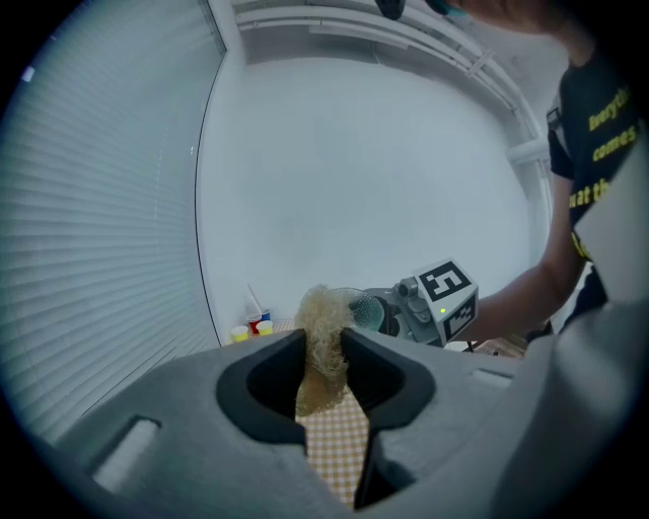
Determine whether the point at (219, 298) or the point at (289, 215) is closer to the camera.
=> point at (219, 298)
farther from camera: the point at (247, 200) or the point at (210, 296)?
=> point at (247, 200)
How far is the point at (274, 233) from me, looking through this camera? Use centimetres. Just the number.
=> 74.4
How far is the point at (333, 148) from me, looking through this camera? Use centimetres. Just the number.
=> 73.3
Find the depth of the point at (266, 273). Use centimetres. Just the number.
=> 75.7
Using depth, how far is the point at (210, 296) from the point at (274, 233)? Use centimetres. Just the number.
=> 40.9
